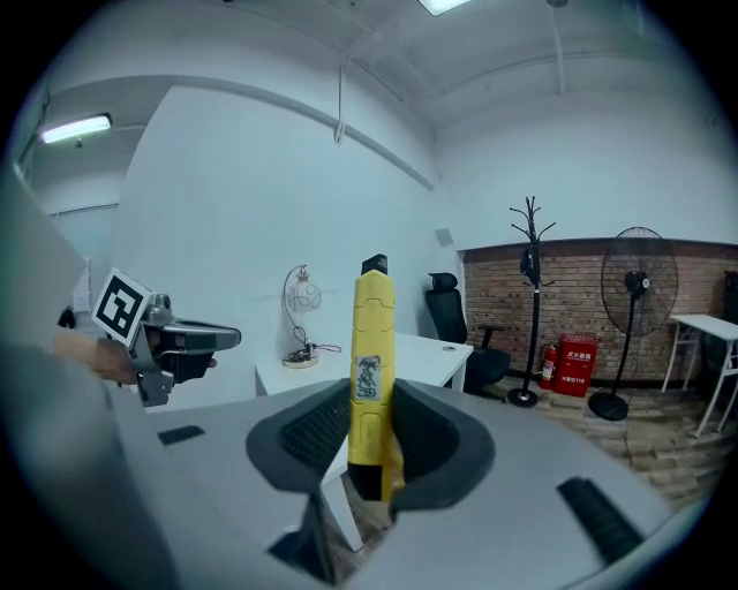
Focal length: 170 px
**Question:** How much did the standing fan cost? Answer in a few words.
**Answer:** The photo can't show that.

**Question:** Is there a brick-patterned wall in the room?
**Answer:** Yes, there is.

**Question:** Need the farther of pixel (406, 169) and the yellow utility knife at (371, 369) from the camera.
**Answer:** Pixel (406, 169)

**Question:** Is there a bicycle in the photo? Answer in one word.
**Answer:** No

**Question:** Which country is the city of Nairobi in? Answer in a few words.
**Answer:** It's in Kenya.

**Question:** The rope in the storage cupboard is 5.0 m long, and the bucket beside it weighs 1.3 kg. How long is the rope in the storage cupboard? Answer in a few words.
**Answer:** 5.0 m

